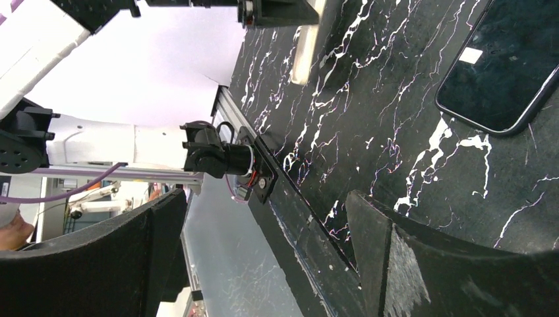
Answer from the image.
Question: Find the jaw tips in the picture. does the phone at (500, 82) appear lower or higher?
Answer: higher

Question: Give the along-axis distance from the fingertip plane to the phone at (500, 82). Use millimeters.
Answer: about 103 mm

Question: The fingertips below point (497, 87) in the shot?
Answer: yes

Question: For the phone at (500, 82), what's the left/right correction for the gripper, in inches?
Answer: right 7.1 in

